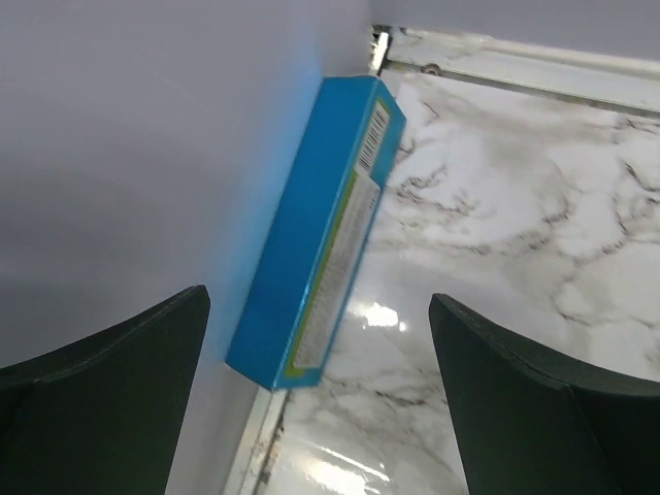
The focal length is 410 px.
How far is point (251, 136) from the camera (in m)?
0.198
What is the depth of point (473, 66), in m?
0.281
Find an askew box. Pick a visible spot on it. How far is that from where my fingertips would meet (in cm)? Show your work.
Where the fingertips would meet: at (315, 303), depth ~ 14.9 cm
Askew box: at (344, 159), depth ~ 22.7 cm
Ahead = object depth - fingertip depth = 22.7 - 14.9 = 7.8 cm
Right of the fingertips ~ 1.3 cm
Down from the fingertips ~ -7.1 cm
Distance = sqrt(ahead**2 + right**2 + down**2) = sqrt(7.8**2 + 1.3**2 + (-7.1)**2) = 10.6 cm
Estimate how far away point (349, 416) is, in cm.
25.4
